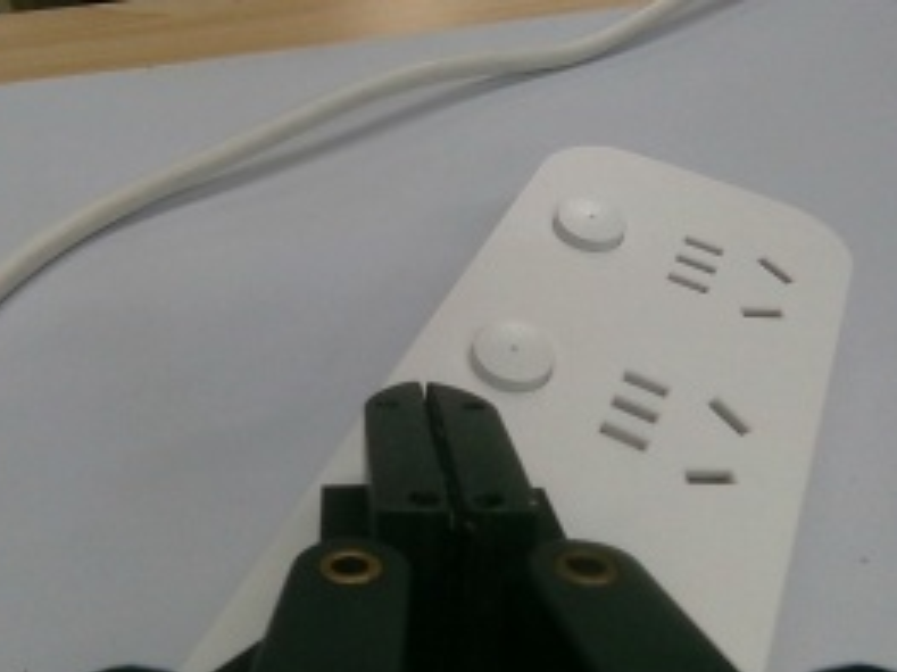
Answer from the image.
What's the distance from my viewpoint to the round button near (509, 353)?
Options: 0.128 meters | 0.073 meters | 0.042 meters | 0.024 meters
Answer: 0.128 meters
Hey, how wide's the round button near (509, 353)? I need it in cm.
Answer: 1.4 centimeters
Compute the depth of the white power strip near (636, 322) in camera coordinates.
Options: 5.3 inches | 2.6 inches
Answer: 5.3 inches
